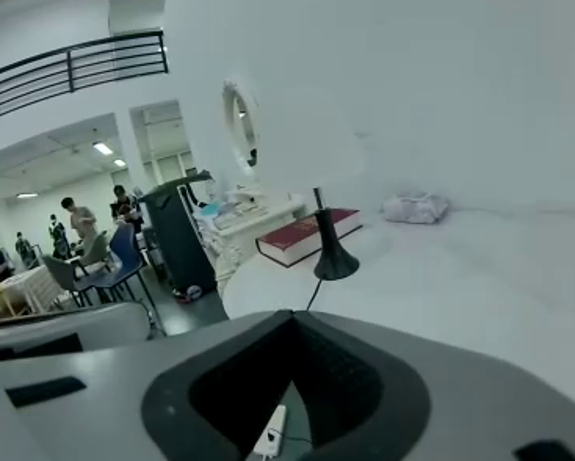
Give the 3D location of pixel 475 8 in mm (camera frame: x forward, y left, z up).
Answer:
(303, -427, 479)

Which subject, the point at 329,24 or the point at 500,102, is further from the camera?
the point at 329,24

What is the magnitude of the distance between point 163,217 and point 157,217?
5.7 centimetres

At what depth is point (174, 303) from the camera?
2.18 metres

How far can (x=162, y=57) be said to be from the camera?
9.955 feet

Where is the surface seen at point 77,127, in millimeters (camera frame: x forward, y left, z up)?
(2854, 3397, 1524)

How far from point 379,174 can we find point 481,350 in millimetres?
637

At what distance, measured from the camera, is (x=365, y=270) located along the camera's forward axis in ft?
1.53

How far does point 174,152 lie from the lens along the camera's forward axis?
5.07 m

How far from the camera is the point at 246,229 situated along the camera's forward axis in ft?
3.69

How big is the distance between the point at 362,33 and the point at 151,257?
3066 mm

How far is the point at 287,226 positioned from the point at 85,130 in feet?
14.65

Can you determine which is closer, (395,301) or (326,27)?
(395,301)

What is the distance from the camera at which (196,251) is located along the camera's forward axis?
6.966 feet

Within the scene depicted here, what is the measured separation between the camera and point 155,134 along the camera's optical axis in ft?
14.47

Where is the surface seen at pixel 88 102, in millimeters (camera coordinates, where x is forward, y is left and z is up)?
(2677, 3078, 1840)

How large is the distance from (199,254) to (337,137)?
2.01 meters

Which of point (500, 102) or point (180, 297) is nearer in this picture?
point (500, 102)

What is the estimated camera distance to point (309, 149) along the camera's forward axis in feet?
1.21

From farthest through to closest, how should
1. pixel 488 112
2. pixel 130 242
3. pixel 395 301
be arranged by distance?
pixel 130 242
pixel 488 112
pixel 395 301

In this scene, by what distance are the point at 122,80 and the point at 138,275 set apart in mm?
3029

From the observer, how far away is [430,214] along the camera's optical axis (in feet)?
1.80

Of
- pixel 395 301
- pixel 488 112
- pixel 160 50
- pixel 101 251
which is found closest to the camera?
pixel 395 301
